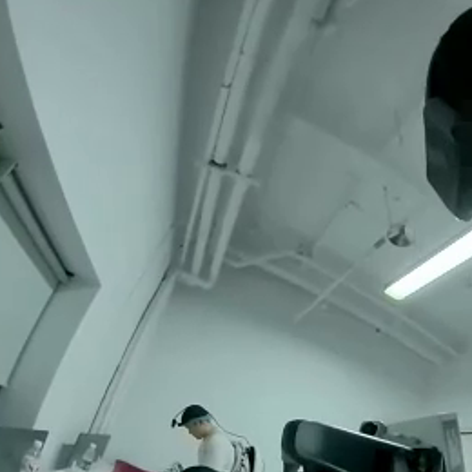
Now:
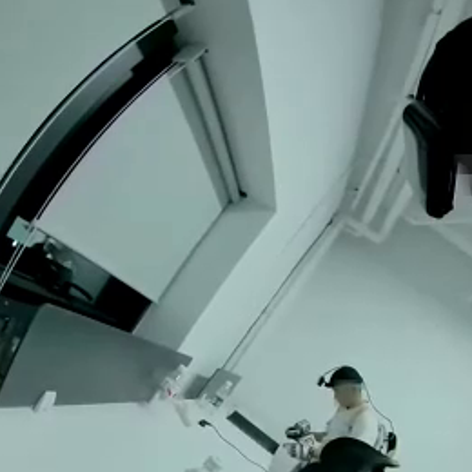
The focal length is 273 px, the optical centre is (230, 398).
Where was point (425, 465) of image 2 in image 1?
hidden
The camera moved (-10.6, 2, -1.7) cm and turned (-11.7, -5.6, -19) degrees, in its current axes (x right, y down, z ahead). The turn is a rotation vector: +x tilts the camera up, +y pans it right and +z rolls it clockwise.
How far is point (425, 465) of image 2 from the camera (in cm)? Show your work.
Same point in image 1: hidden, so can't triangulate
Estimated depth: about 216.1 cm
